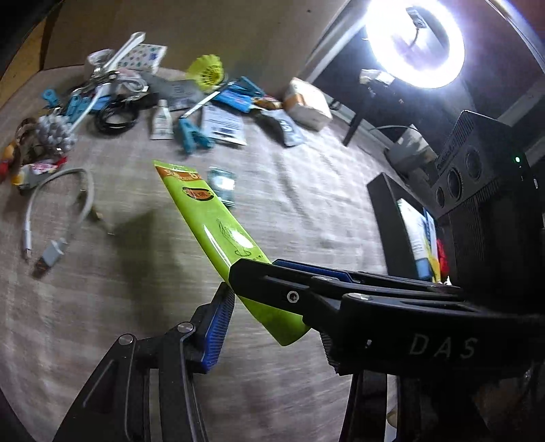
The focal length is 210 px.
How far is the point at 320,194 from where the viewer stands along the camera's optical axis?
0.296 metres

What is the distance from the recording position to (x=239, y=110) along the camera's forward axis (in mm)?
294

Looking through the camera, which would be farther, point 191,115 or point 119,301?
point 191,115

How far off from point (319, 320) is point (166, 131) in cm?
24.8

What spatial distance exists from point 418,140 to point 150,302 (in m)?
0.722

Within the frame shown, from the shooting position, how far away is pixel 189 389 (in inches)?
1.86

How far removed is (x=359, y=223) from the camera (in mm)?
316

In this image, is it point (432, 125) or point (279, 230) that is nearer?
point (279, 230)

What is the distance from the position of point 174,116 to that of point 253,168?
0.435ft

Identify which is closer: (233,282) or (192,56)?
(233,282)

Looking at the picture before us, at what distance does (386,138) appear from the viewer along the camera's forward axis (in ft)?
2.182

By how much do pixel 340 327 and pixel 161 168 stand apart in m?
0.164

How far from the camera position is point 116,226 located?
142 millimetres

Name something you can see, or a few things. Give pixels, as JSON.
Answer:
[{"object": "lit ring light", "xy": [414, 37]}]

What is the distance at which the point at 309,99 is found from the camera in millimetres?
354

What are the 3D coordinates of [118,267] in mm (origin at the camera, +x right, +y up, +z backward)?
(-122, -31, -130)

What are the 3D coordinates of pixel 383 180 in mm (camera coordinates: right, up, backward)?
(212, 94, -358)

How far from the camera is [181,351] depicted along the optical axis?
0.204ft
